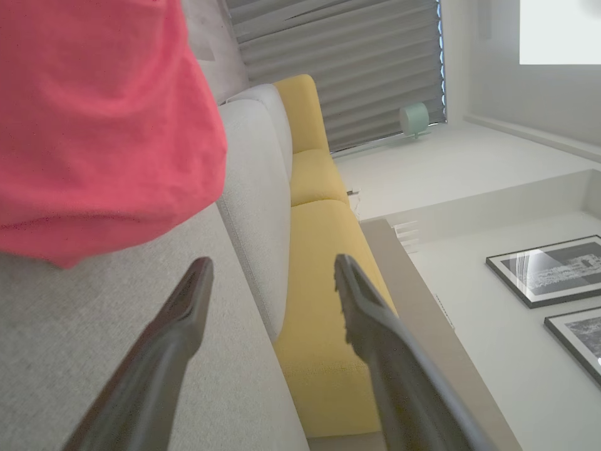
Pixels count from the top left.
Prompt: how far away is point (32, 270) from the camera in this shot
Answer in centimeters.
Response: Around 13.9 centimeters.

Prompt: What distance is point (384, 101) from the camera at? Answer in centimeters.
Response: Around 363.9 centimeters.

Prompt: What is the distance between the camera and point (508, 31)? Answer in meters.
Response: Around 2.827 meters.

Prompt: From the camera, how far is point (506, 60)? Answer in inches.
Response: Around 115.7 inches.

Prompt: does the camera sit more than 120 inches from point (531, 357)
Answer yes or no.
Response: No.

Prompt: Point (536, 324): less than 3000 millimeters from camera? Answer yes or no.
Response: Yes.

